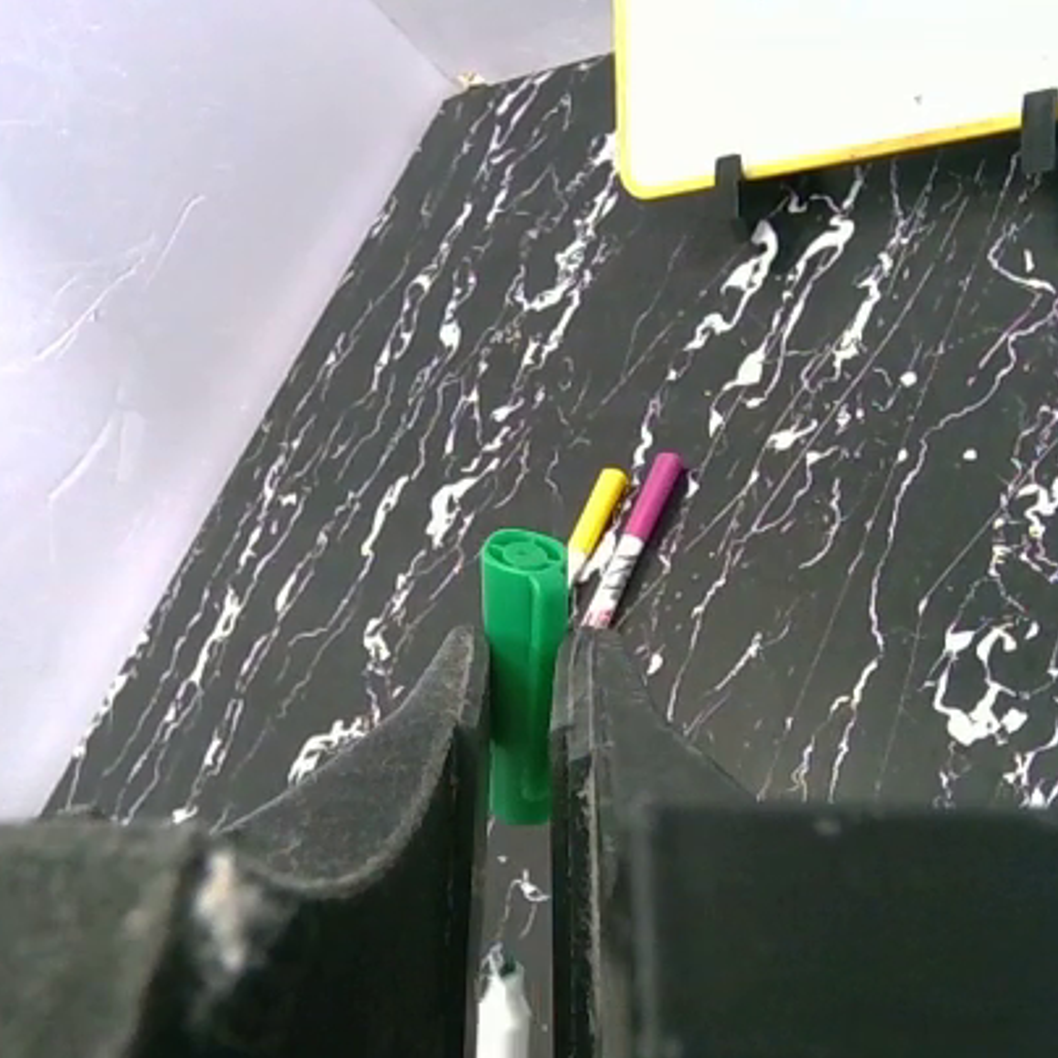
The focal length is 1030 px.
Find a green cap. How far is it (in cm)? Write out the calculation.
Location: (522, 561)
Edge pixels: (525, 532), (525, 823)
Span in the image = 823 − 532 = 291 px
Actual span ≈ 4.3 cm
Distance from the camera = focal length × actual span / span in the image = 1030 × 4.3 / 291 = 15.2 cm
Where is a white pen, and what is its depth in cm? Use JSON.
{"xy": [504, 1017], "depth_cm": 38.3}
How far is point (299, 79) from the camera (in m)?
0.766
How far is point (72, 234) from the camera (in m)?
0.675
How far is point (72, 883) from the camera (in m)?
0.032
